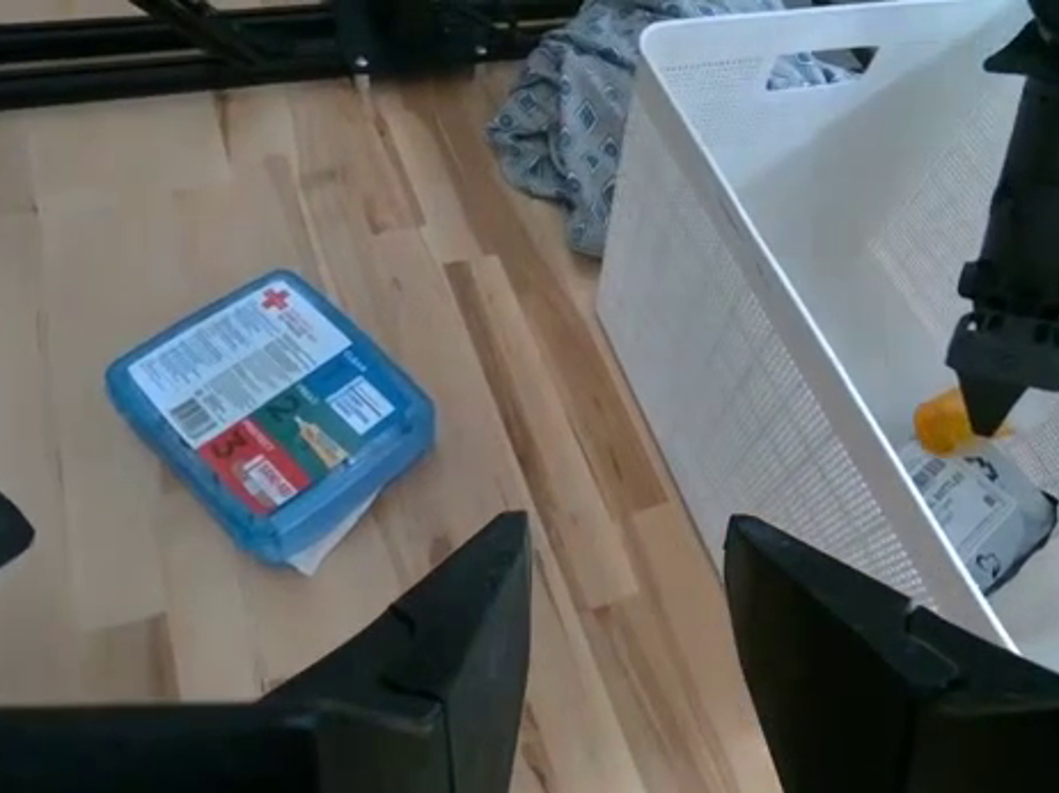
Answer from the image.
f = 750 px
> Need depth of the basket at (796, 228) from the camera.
That's 60 cm.
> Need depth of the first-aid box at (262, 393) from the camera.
That's 44 cm.
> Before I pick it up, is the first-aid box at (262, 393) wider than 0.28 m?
No.
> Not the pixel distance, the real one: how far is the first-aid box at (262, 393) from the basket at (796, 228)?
I'd say 42 cm.
